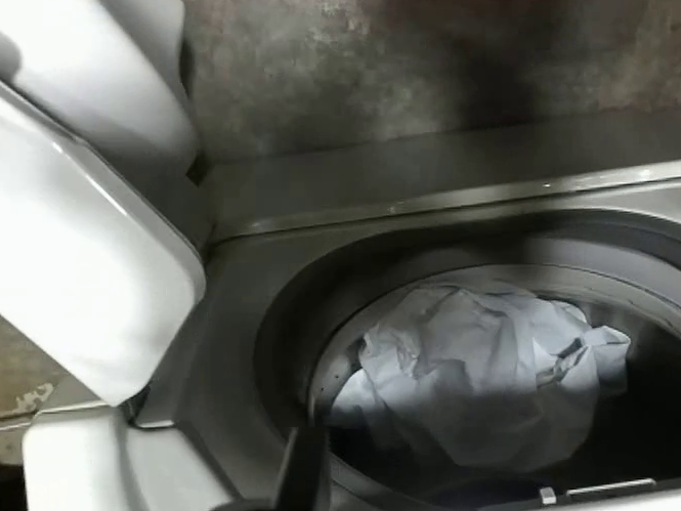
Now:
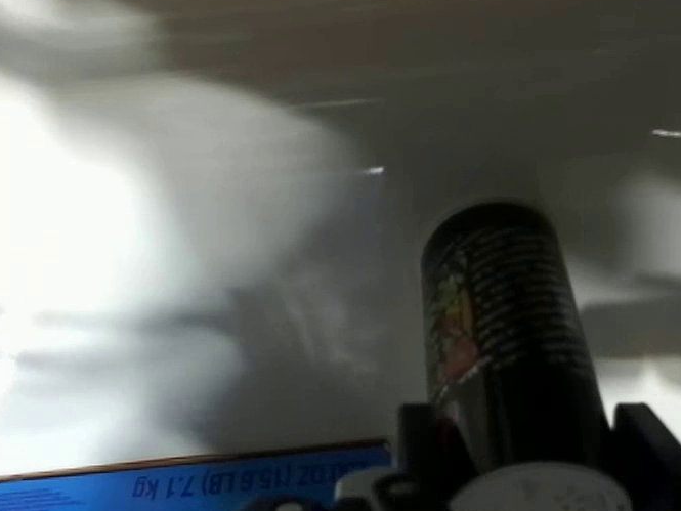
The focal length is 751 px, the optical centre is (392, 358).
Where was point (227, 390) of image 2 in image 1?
out of view
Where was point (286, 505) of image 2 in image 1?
on the gripper
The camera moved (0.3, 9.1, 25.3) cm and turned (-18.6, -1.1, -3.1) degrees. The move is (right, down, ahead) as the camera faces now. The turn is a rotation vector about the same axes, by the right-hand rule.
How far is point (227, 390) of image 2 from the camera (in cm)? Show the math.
Same point in image 1: out of view, so can't triangulate
Estimated depth ≈ 25.6 cm
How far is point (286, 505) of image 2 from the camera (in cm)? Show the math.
Same point in image 1: it moves with the camera, so can't triangulate
Estimated depth ≈ 11.8 cm
